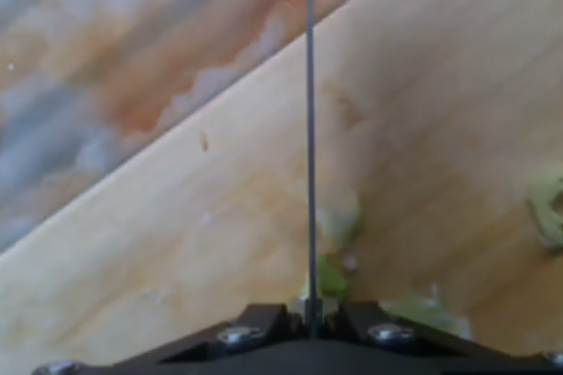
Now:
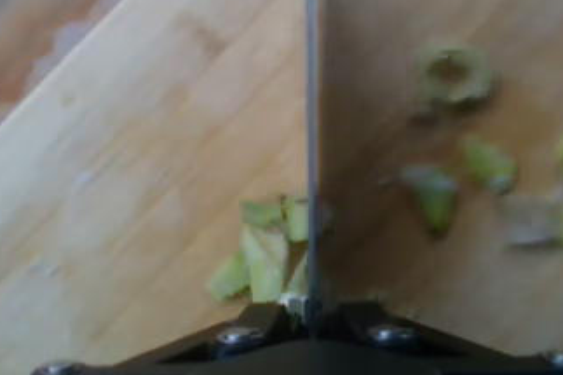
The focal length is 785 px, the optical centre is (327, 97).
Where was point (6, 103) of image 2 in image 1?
[139, 132]
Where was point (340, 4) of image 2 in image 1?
[477, 98]
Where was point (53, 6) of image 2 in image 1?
[199, 47]
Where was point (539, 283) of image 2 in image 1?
out of view
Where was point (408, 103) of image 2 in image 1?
[526, 204]
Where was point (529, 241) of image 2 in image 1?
out of view
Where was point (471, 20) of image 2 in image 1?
out of view
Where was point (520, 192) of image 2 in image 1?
out of view
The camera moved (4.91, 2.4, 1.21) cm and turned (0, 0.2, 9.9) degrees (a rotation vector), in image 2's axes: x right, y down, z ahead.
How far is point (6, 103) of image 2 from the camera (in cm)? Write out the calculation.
Same point in image 1: (139, 132)
Lens distortion: small
Without the rotation = (139, 132) rotated by (0, -0.2, -9.9) degrees = (145, 164)
Parallax in x = 145 - 6 = 139 px
Pixels from centre = 145 - 327 = -182 px
Depth = (focal length * move right - pixels from centre * move ahead) / parallax = (785 * 4.91 - (-182) * 1.21) / 139 = (3854.35 - (-220.22)) / 139 = 4074.57 / 139 = 29.3 cm
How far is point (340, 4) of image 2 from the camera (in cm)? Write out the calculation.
Same point in image 1: (477, 98)
Lens distortion: small
Without the rotation = (477, 98) rotated by (0, -0.2, -9.9) degrees = (472, 72)
Parallax in x = 472 - 340 = 132 px
Pixels from centre = 472 - 327 = 145 px
Depth = (focal length * move right - pixels from centre * move ahead) / parallax = (785 * 4.91 - 145 * 1.21) / 132 = (3854.35 - 175.45) / 132 = 3678.9 / 132 = 27.9 cm
